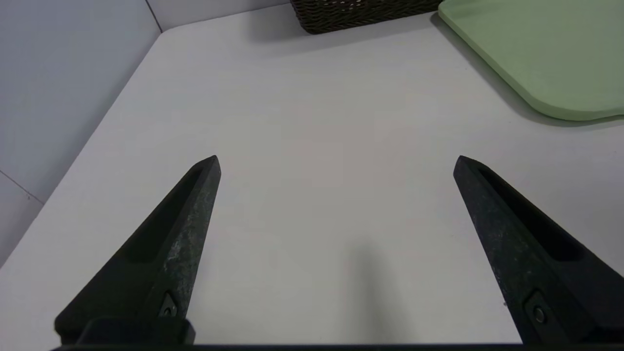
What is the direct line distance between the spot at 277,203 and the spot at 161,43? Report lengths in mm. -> About 432 millimetres
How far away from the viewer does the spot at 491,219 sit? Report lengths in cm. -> About 9.4 centimetres
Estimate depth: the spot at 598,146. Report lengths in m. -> About 0.221 metres
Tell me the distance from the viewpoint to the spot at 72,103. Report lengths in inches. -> About 13.9 inches
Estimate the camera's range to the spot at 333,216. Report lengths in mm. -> About 221 millimetres
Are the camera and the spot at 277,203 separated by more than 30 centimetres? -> No
